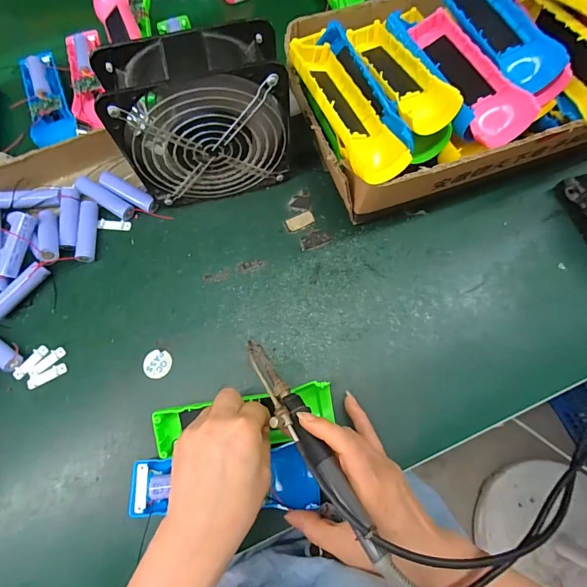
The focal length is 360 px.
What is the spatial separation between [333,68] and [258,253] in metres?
0.192

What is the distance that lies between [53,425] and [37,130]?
0.332 meters

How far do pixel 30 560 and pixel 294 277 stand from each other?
336 millimetres

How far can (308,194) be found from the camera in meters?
0.403

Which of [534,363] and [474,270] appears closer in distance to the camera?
[534,363]

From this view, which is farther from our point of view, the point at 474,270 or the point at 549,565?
the point at 549,565

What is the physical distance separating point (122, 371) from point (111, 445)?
66 millimetres

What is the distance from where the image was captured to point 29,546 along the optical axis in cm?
30.9

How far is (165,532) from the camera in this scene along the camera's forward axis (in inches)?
9.07

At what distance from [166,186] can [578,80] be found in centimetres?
39.7

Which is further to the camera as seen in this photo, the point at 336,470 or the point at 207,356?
the point at 207,356

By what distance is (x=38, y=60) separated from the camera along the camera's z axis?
0.455 meters

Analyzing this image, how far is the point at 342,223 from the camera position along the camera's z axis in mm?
391

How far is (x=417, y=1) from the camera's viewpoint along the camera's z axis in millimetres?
388

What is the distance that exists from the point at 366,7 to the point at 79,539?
0.578 m

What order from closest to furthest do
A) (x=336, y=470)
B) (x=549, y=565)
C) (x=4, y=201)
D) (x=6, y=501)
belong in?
1. (x=336, y=470)
2. (x=6, y=501)
3. (x=4, y=201)
4. (x=549, y=565)

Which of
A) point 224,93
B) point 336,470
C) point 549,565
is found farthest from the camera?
point 549,565

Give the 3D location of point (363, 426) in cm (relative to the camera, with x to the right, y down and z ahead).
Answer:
(5.9, 11.2, 30.6)

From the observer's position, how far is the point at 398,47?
358 millimetres

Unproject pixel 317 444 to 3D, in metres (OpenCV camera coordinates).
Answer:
(0.017, 0.106, 0.256)

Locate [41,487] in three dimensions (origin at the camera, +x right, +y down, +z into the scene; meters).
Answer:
(-0.224, 0.172, 0.322)

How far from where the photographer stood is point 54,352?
0.356 meters

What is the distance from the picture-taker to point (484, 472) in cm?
95.3
